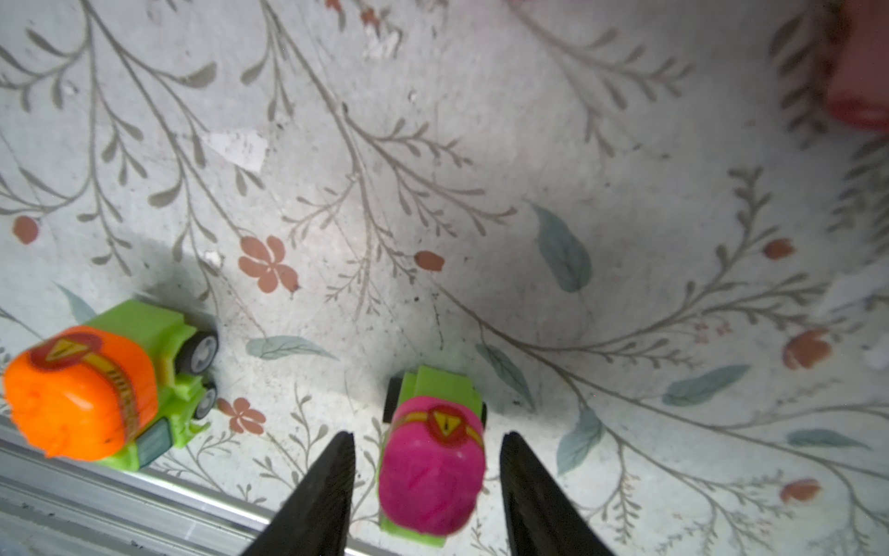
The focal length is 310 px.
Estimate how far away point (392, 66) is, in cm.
7.0
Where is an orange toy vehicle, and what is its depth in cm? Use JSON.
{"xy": [109, 390], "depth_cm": 7.4}
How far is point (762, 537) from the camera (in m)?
0.115
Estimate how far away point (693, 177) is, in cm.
7.3
